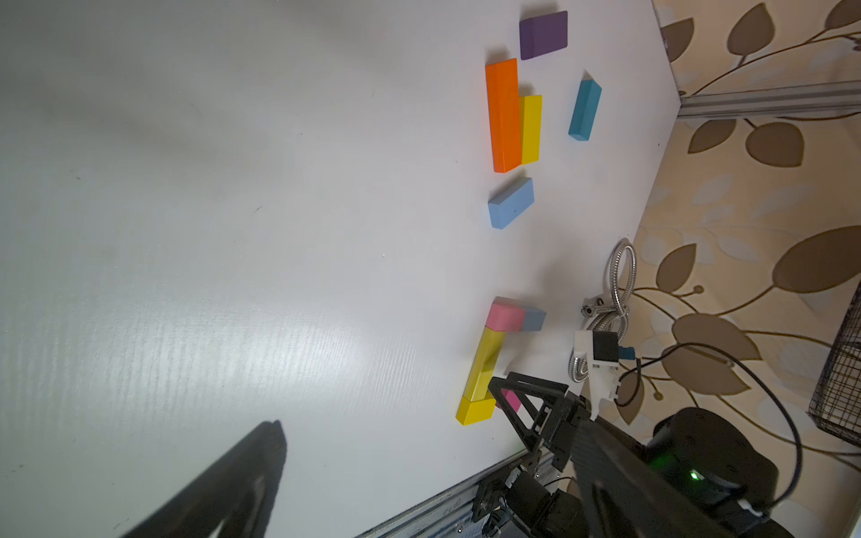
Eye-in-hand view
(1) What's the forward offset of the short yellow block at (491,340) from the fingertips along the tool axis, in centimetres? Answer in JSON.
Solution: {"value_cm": 22.7}
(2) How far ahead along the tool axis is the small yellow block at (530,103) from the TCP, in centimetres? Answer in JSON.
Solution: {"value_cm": 26.9}
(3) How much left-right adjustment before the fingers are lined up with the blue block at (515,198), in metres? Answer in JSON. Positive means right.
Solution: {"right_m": 0.092}
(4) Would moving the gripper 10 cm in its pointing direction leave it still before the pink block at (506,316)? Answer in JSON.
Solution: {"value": true}
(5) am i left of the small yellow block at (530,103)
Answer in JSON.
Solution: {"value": true}
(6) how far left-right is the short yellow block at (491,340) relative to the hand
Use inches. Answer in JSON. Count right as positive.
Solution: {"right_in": 3.0}
